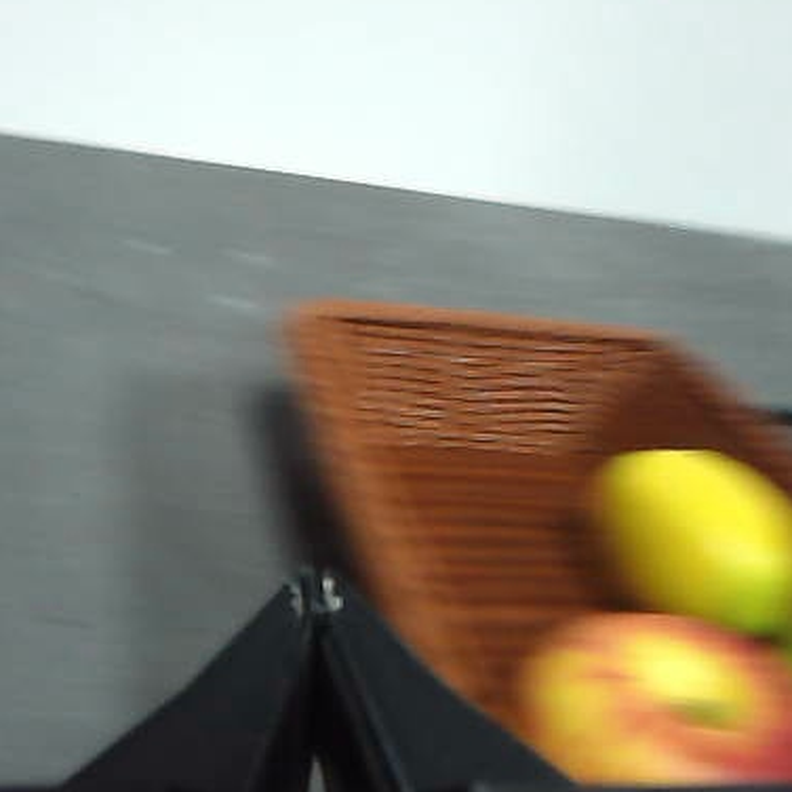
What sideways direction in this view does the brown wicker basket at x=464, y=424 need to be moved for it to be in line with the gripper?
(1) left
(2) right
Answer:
(1)
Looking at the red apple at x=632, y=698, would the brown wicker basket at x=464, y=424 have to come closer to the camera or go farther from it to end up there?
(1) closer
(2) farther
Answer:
(1)
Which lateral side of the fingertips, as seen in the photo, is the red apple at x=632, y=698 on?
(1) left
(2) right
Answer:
(2)
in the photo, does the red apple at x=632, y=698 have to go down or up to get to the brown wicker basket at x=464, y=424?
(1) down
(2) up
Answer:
(2)
